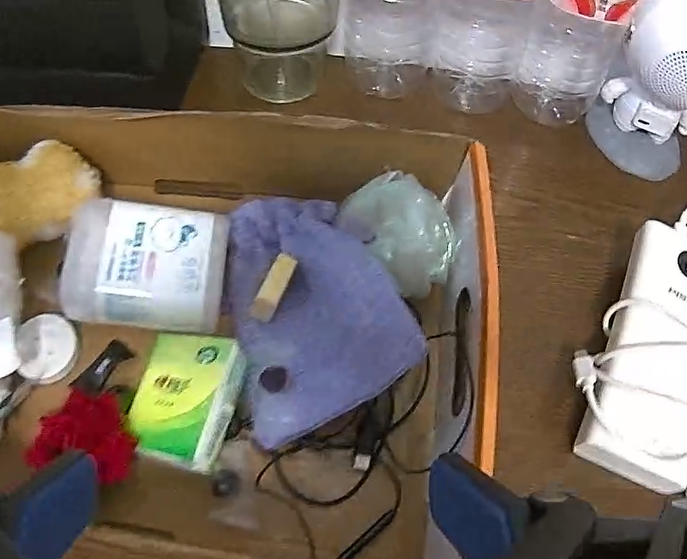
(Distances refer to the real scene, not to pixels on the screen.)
the spot at pixel (661, 339) distance from the spot at pixel (51, 385) - 34 cm
the spot at pixel (89, 79) distance from the spot at pixel (122, 442) - 23 cm
the spot at pixel (221, 312) distance from the spot at pixel (547, 547) - 28 cm
more distant of the spot at pixel (547, 547) / the spot at pixel (89, 79) - the spot at pixel (89, 79)
the spot at pixel (51, 385) depth value - 32 cm
the spot at pixel (122, 442) z distance from camera - 28 cm
the spot at pixel (251, 430) range from camera - 31 cm
the spot at pixel (661, 339) depth from viewpoint - 32 cm
